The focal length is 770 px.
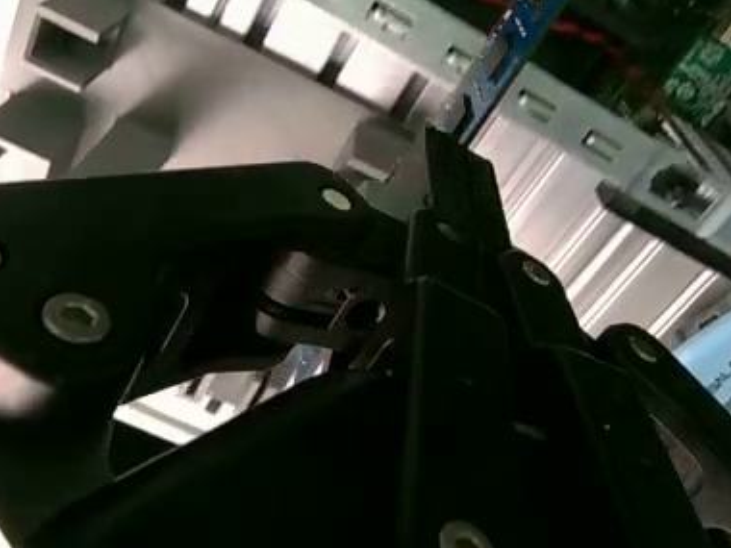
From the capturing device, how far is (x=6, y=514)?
69mm

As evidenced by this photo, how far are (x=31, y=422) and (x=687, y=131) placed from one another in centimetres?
32.3

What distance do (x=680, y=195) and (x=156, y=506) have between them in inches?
7.15

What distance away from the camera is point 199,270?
0.098 m

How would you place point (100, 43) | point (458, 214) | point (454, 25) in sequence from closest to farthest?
point (458, 214) < point (454, 25) < point (100, 43)

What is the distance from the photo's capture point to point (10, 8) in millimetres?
362

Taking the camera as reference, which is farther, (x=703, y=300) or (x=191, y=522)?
(x=703, y=300)

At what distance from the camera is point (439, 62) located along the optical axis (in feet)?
0.630

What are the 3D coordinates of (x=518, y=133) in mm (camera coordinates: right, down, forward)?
(78, -72, 383)

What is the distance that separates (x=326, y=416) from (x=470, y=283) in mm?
38

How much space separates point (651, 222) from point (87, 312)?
0.693 ft

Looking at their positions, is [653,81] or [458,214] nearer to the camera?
[458,214]

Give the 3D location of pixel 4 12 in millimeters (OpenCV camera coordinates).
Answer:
(-173, -126, 363)

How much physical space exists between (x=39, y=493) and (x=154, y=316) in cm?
2.0

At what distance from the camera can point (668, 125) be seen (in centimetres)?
32.3

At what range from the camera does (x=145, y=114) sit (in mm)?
382

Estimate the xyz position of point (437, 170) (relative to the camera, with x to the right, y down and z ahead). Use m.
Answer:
(0.014, -0.020, 0.144)

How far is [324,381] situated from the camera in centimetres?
9.0

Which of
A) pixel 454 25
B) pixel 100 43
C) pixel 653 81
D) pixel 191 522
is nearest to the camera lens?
pixel 191 522

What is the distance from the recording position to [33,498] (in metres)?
0.071

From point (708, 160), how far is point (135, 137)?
26.4cm

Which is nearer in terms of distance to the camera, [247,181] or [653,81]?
[247,181]

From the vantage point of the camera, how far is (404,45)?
0.190 m
